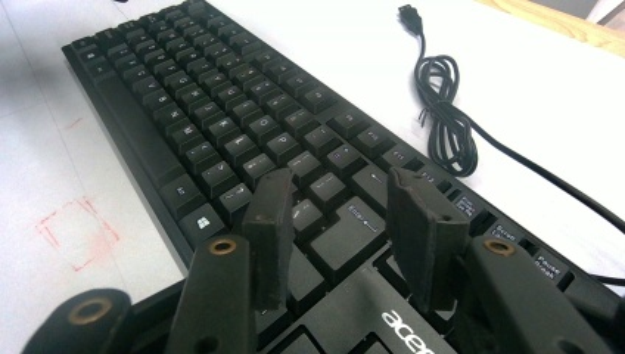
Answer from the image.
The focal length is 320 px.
From where the picture was taken, the keyboard at x=221, y=111 is about 19.5 cm away.
Looking through the camera, pixel x=249, y=27 is about 29.9 cm away.
Seen from the camera, pixel x=196, y=101 lies at a depth of 20.1 cm.
The camera is separated from pixel x=389, y=216 by 10.3 cm.
In camera coordinates, pixel x=518, y=102 has a depth of 23.4 cm.
Of pixel x=53, y=272 and pixel x=519, y=56, the camera is farther from pixel x=519, y=56.
